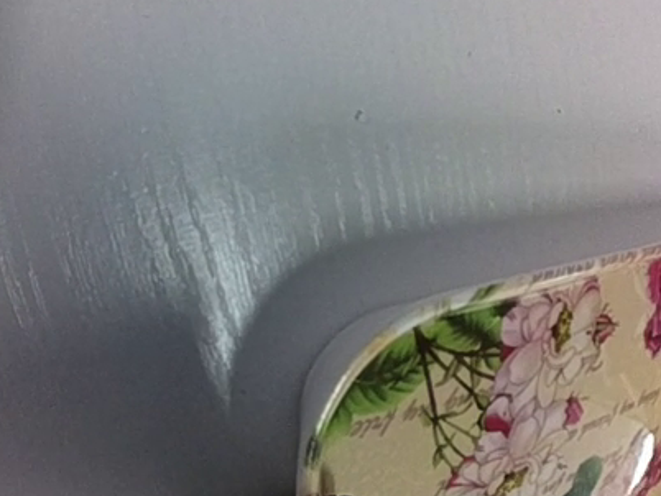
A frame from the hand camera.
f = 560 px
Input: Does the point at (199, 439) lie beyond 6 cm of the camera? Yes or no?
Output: yes
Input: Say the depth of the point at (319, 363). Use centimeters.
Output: 9.1 cm.
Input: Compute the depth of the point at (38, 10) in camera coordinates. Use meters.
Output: 0.061 m.
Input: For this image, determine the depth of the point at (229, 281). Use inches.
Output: About 3.2 in.
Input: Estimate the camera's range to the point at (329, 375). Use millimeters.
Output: Roughly 90 mm from the viewpoint.
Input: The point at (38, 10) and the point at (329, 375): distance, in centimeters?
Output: approx 7.0 cm
